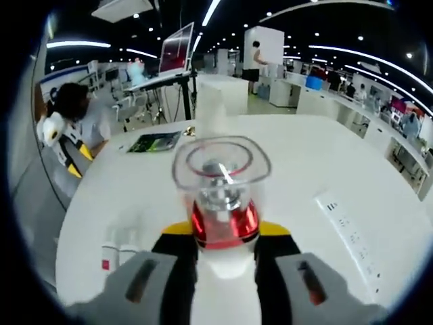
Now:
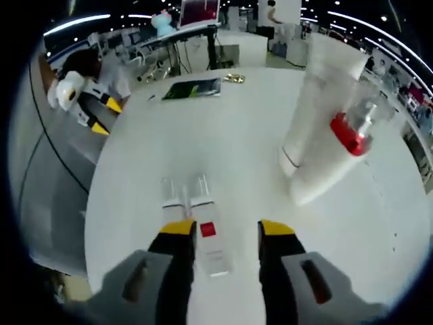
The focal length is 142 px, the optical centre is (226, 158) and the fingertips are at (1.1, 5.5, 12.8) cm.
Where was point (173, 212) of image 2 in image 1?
[108, 253]
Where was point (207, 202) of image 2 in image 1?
[129, 250]
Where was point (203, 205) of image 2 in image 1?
[127, 252]
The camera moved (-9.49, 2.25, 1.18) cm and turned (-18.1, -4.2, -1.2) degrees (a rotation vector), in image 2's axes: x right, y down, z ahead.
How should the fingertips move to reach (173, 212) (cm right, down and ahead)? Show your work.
In image 1: (108, 253)
Lens distortion: too large to triangulate
Depth by eye ≈ 14.3 cm
Right of the camera ≈ -5.9 cm
Down from the camera ≈ 6.1 cm
Offset = (right, down, depth) - fingertips = (-5.9, 6.1, 14.3) - (1.1, 5.5, 12.8) = (-7.0, 0.6, 1.5) cm
Between the fingers? no
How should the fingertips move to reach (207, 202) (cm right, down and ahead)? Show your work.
In image 1: (129, 250)
Lens distortion: too large to triangulate
Depth by eye ≈ 15.0 cm
Right of the camera ≈ -2.1 cm
Down from the camera ≈ 4.8 cm
Offset = (right, down, depth) - fingertips = (-2.1, 4.8, 15.0) - (1.1, 5.5, 12.8) = (-3.2, -0.7, 2.2) cm
Between the fingers? no
